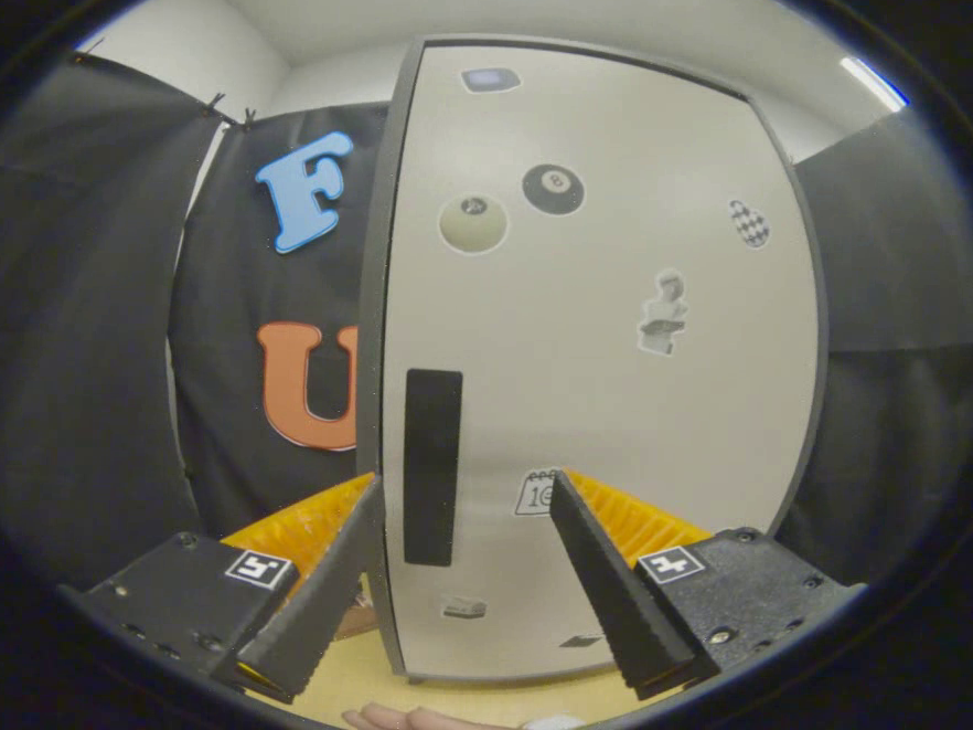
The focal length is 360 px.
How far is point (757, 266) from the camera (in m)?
0.204
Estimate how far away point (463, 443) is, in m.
0.207
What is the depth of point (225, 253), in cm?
80.8
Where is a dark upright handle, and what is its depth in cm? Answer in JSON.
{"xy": [434, 467], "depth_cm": 20.7}
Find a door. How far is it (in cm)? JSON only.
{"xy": [600, 377], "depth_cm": 20.7}
